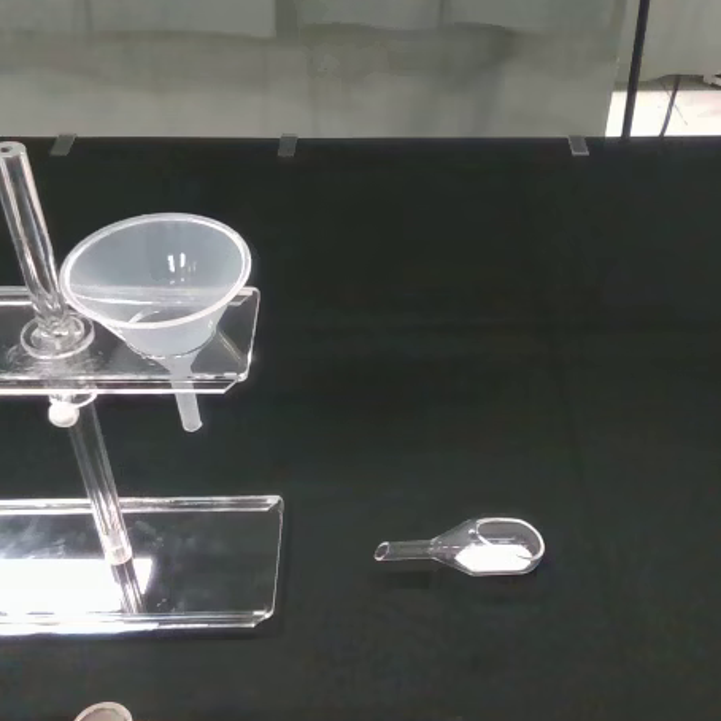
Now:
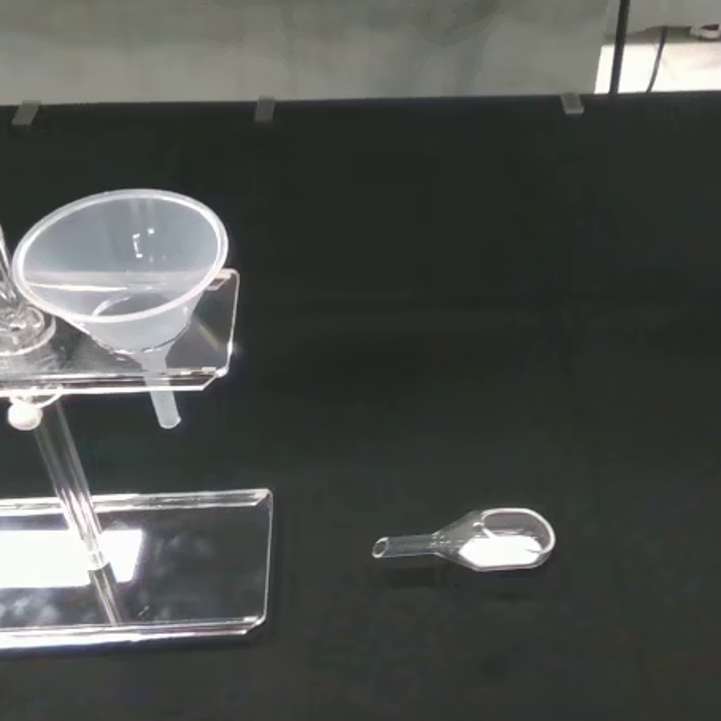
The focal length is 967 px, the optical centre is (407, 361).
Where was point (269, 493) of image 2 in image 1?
[280, 499]
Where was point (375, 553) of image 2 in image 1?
[377, 556]
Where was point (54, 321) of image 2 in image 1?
[93, 329]
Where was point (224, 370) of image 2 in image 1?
[244, 376]
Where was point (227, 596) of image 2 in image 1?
[239, 591]
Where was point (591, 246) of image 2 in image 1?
[591, 280]
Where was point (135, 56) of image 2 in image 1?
[166, 94]
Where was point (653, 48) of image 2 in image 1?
[666, 95]
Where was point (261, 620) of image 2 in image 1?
[269, 614]
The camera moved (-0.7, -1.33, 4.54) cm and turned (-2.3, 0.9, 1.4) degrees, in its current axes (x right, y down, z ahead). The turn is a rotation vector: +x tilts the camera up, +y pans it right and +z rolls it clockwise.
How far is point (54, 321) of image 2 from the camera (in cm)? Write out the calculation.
Match in image 1: (93, 329)
Lens distortion: small
Without the rotation = (93, 329) rotated by (2.3, -0.9, -1.4) degrees = (74, 298)
Parallax in y = 298 - 321 = -23 px
Pixels from centre = 298 - 361 = -63 px
Depth = (focal length * move down - pixels from centre * move ahead) / parallax = (967 * (-1.33) - (-63) * 4.54) / (-23) = (-1286.11 - (-286.02)) / (-23) = -1000.09 / (-23) = 43.5 cm
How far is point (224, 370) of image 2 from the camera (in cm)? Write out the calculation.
Match in image 1: (244, 376)
Lens distortion: small
Without the rotation = (244, 376) rotated by (2.3, -0.9, -1.4) degrees = (228, 341)
Parallax in y = 341 - 370 = -29 px
Pixels from centre = 341 - 361 = -20 px
Depth = (focal length * move down - pixels from centre * move ahead) / parallax = (967 * (-1.33) - (-20) * 4.54) / (-29) = (-1286.11 - (-90.8)) / (-29) = -1195.31 / (-29) = 41.2 cm
